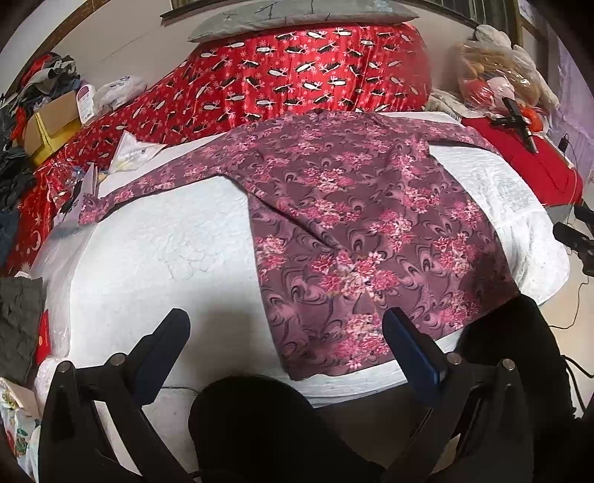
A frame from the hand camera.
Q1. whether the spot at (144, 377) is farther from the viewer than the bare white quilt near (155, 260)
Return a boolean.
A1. False

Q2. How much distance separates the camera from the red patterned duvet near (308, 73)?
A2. 50.4 centimetres.

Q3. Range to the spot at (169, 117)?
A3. 54.5 centimetres.

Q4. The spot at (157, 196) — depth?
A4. 37.1 centimetres.

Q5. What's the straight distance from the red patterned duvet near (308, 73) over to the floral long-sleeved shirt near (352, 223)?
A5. 52.5 centimetres.

